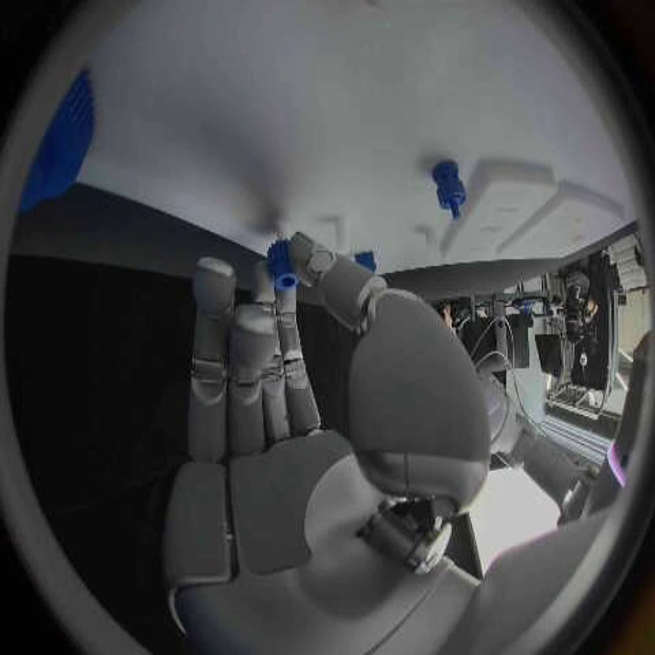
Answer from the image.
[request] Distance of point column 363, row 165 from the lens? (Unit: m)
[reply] Approx. 0.073 m.
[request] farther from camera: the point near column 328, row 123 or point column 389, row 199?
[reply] Point column 389, row 199.
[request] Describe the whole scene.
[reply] A grey robotic hand reaches toward a pale surface, with a small blue part at its fingertips. Other blue objects and some raised white shapes are on or near the surface. A cluttered, brighter room with equipment and cables shows on the right, and the round edge of the wide lens frames the view.
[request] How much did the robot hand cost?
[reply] The photo can't tell that.
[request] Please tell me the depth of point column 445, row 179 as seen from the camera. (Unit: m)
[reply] Approx. 0.066 m.
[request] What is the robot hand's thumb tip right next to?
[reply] The thumb tip is right next to a small blue ridged part.
